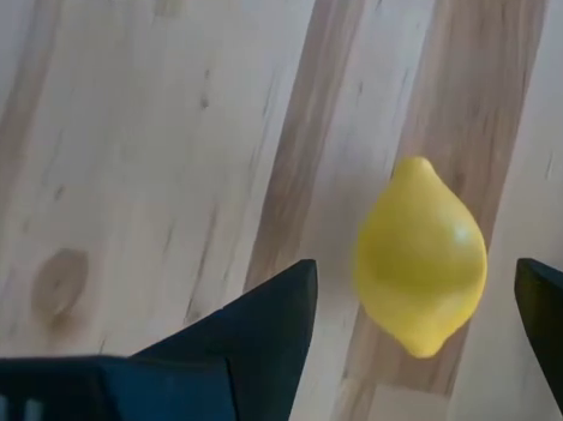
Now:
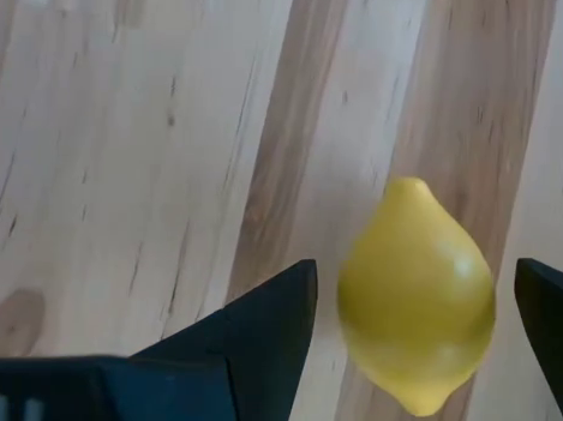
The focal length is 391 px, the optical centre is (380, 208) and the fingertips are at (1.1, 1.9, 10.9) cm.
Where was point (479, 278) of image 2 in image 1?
[474, 244]
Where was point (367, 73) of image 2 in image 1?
[380, 67]
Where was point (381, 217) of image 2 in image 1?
[391, 191]
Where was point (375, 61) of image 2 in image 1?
[387, 57]
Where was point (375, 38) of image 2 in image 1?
[387, 37]
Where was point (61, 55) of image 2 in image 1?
[107, 40]
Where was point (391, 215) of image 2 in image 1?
[400, 188]
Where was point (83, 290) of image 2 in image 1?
[121, 254]
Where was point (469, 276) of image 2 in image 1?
[466, 241]
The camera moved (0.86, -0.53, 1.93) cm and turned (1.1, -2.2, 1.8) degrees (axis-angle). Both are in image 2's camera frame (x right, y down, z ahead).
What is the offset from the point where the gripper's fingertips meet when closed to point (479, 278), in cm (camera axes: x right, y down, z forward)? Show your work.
In image 1: (474, 244)
Lens distortion: small
Without the rotation = (474, 244) rotated by (-1.1, 2.2, -1.8) degrees = (491, 249)
Parallax in y = 249 - 278 = -29 px
Pixels from centre = 249 - 208 = 41 px
Depth = (focal length × move down - pixels from centre × move ahead) / parallax = (391 × (-0.53) - 41 × 1.93) / (-29) = (-207.23 - 79.13) / (-29) = -286.36 / (-29) = 9.9 cm
Right of the camera = (x - centre x) × depth / focal length = (479 - 380) × 9.9 / 391 = 2.5 cm
Down from the camera = (y - centre y) × depth / focal length = (278 - 208) × 9.9 / 391 = 1.8 cm
Offset = (right, down, depth) - fingertips = (2.5, 1.8, 9.9) - (1.1, 1.9, 10.9) = (1.4, -0.1, -1.0) cm
If I closed now, would that point be between the fingertips? yes
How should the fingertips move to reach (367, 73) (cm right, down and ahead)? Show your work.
In image 1: (380, 67)
Lens distortion: small
Without the rotation = (380, 67) rotated by (-1.1, 2.2, -1.8) degrees = (391, 75)
Parallax in x = 391 - 367 = 24 px
Pixels from centre = 391 - 380 = 11 px
Depth = (focal length × move right - pixels from centre × move ahead) / parallax = (391 × 0.86 - 11 × 1.93) / 24 = (336.26 - 21.23) / 24 = 315.03 / 24 = 13.1 cm
Right of the camera = (x - centre x) × depth / focal length = (367 - 380) × 13.1 / 391 = -0.4 cm
Down from the camera = (y - centre y) × depth / focal length = (73 - 208) × 13.1 / 391 = -4.5 cm
Offset = (right, down, depth) - fingertips = (-0.4, -4.5, 13.1) - (1.1, 1.9, 10.9) = (-1.5, -6.4, 2.2) cm
If I closed now, would that point be between the fingertips? no
